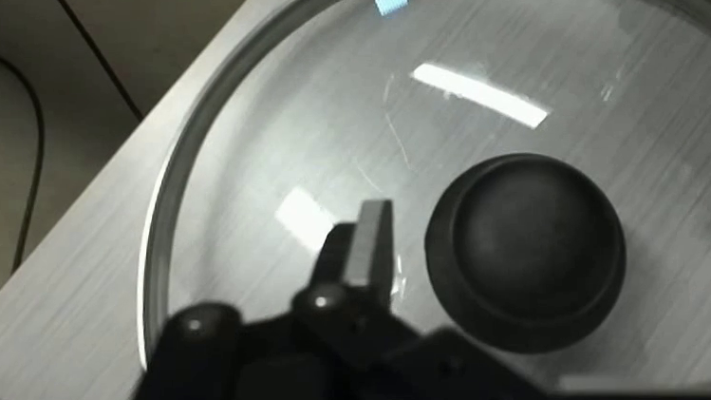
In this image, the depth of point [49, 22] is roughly 1.175 m.
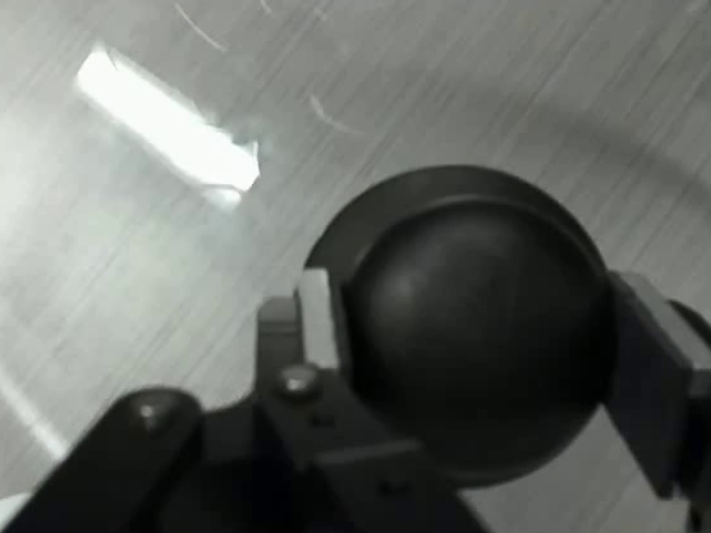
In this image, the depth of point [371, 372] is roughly 0.153 m.
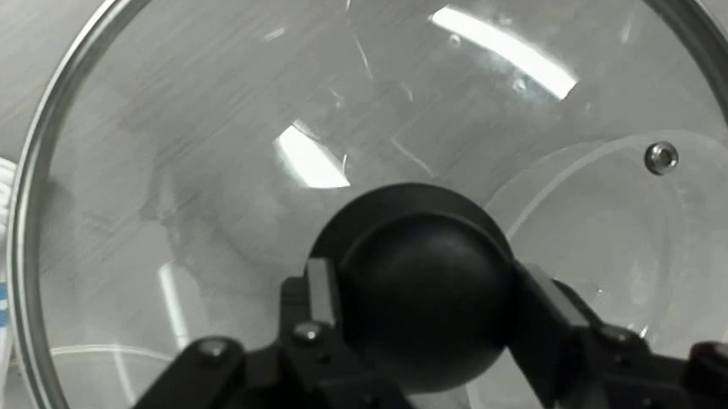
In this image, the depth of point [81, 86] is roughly 0.192 m.
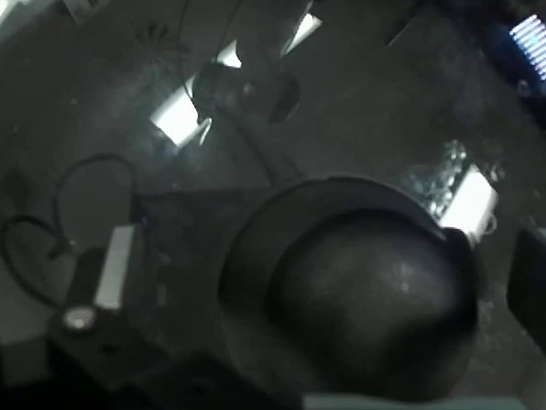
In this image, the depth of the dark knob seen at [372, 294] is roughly 0.150 m.
